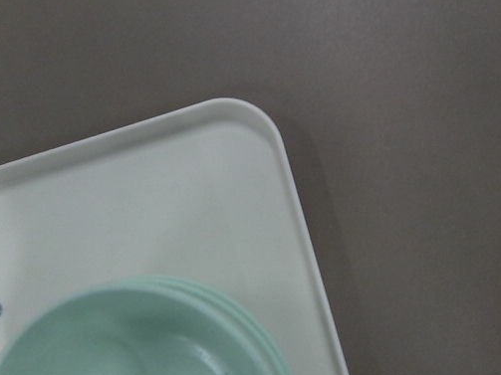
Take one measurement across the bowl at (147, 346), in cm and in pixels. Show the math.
Physical span ≈ 12.8 cm
Edges: (8, 347), (278, 347)
Span in the image = 278 - 8 = 270 px
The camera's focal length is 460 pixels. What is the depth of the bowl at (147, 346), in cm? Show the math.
Distance from the camera = focal length · physical span / span in the image = 460 · 12.8 / 270 = 21.8 cm
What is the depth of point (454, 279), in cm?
25.0
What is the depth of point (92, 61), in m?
0.281
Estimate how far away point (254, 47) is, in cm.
27.1
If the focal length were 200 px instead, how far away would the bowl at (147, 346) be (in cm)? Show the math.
Distance from the camera = focal length · physical span / span in the image = 200 · 12.8 / 270 = 9.5 cm
